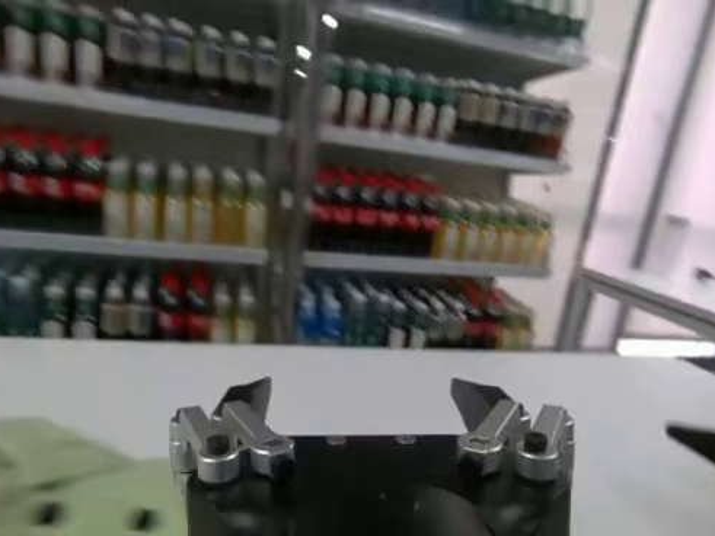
* **true distance the point at <255, 276> to the shirt @ <26, 469> (meters):** 1.22
* **depth reading for the shirt @ <26, 469> (meters):** 0.32
* **the point at <626, 313> to the point at <174, 229> dist (meters):** 2.43
